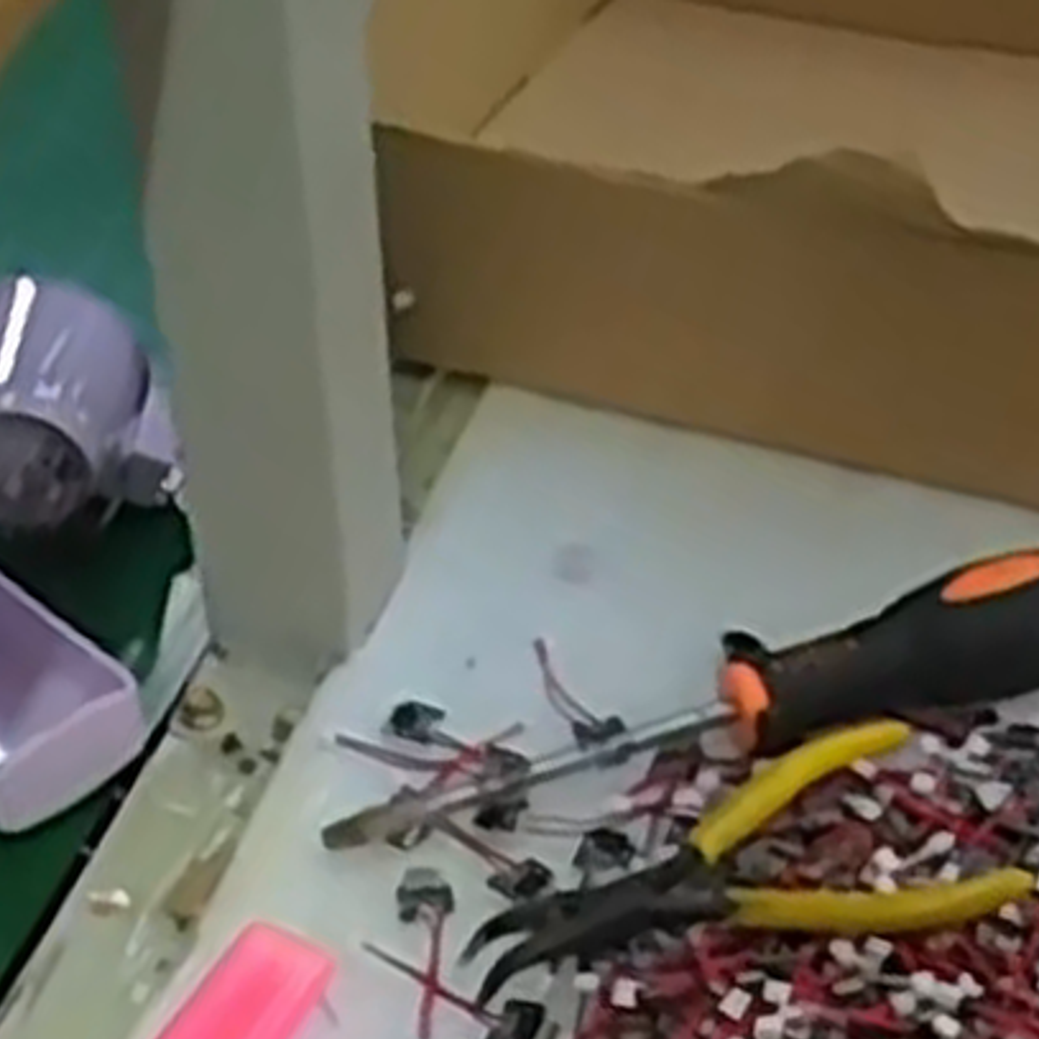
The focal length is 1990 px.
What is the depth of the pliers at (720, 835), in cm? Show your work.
Opposite edges: (461, 961), (1009, 871)
True size across the view ≈ 12.0 cm
Size in the image = √((1009 − 461)² + (961 − 871)²) = 555 px
Distance = focal length × true size / size in the image = 1990 × 12.0 / 555 = 43.0 cm
